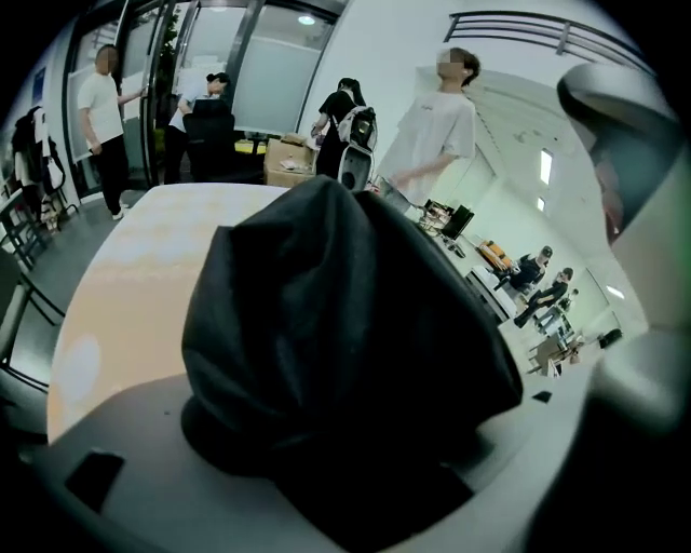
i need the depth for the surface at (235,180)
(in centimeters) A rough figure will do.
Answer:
Around 99 cm.
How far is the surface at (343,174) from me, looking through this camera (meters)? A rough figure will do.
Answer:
Around 1.27 m.
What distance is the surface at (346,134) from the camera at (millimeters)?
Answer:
Around 1061 mm.
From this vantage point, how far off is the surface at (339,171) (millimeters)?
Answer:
Around 1218 mm.
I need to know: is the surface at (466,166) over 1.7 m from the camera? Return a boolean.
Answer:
True
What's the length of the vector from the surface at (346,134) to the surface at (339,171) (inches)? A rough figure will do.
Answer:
Around 12 in.
